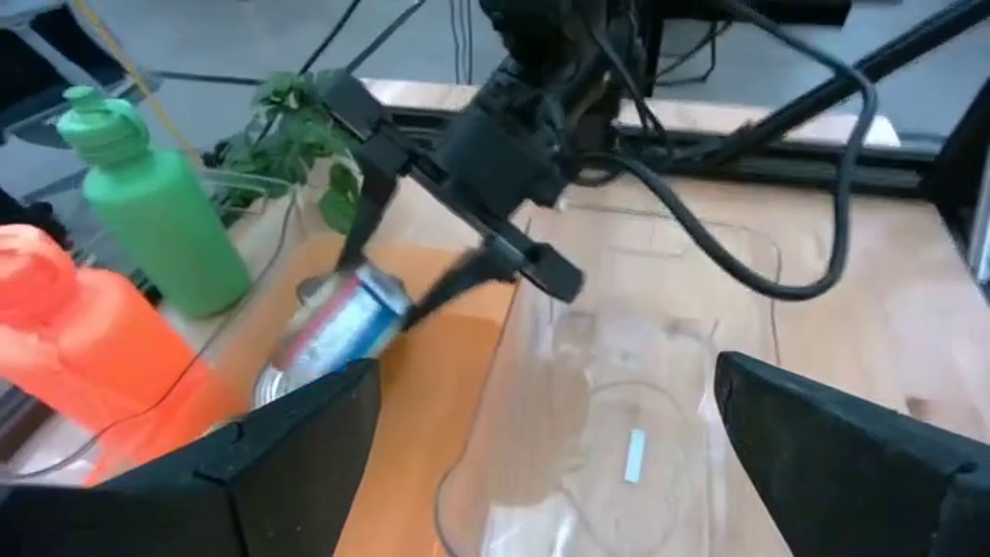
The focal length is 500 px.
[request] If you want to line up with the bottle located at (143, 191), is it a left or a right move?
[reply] left
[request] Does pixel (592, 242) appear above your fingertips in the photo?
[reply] yep
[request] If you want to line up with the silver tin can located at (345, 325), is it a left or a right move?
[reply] left
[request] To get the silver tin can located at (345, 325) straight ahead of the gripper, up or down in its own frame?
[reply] down
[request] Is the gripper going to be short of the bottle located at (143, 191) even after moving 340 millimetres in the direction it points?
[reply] nope
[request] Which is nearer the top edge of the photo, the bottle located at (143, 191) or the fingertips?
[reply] the bottle located at (143, 191)
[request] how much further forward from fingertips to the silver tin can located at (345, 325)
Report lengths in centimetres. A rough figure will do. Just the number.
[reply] 16
